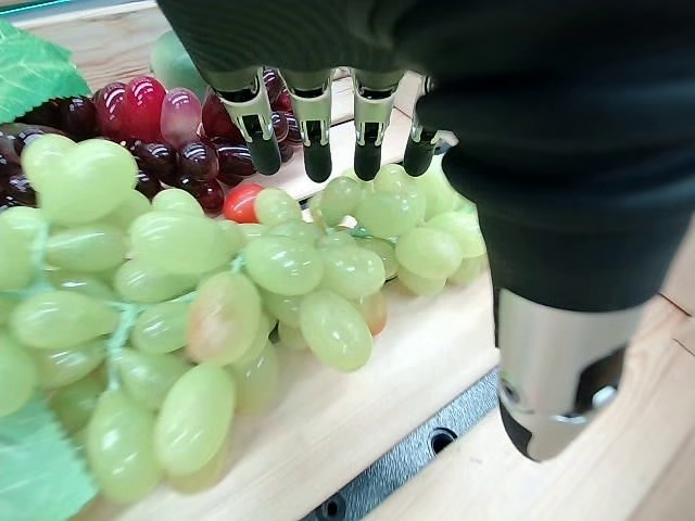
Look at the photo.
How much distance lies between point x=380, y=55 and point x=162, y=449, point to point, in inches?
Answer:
5.3in.
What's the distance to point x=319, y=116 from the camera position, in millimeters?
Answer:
140mm.
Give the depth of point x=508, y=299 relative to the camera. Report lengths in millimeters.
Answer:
71mm.
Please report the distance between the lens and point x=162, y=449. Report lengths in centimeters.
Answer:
11.6cm.
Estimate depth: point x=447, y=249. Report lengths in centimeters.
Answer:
17.4cm.
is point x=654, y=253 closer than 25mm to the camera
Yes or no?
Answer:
No.
